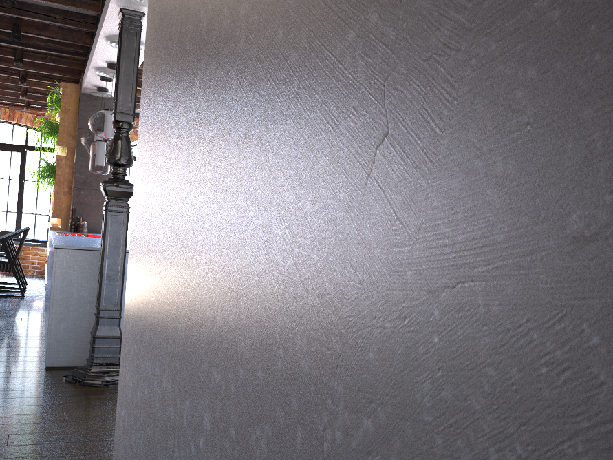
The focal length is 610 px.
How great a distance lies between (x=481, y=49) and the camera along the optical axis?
46cm

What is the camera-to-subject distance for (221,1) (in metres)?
1.22

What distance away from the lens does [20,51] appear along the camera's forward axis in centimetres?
622

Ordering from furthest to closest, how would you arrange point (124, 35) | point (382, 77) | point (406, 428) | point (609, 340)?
point (124, 35)
point (382, 77)
point (406, 428)
point (609, 340)

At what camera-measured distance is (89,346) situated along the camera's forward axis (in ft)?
13.7

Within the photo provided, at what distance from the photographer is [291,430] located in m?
0.73

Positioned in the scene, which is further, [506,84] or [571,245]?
[506,84]

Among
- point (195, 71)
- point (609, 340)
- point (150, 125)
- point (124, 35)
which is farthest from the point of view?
point (124, 35)

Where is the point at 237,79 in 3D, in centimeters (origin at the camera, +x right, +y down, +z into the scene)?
(-12, -26, 107)

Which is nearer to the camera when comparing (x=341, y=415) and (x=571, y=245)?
(x=571, y=245)

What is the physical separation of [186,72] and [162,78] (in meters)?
0.36

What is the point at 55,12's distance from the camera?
16.5 feet

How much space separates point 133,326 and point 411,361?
1.61 m

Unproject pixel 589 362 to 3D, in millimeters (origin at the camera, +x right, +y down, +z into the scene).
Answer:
(162, 76, 351)

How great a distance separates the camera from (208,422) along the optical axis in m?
1.07

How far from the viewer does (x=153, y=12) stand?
2086 mm

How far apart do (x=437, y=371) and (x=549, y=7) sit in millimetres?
272

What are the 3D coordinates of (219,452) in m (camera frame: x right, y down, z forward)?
(-0.14, 0.37, 1.00)

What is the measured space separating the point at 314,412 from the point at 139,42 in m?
3.73

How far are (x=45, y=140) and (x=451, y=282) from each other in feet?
24.3

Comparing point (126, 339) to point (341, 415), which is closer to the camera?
point (341, 415)

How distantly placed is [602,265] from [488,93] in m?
0.16

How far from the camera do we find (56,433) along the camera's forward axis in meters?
2.92
